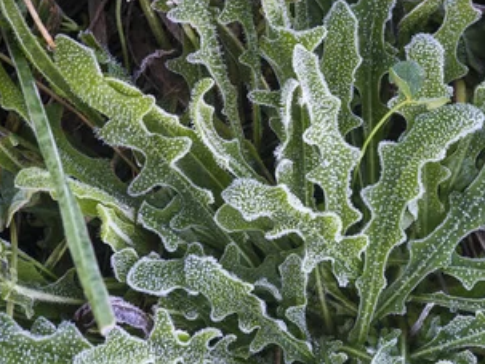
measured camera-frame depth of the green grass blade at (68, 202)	0.343 metres
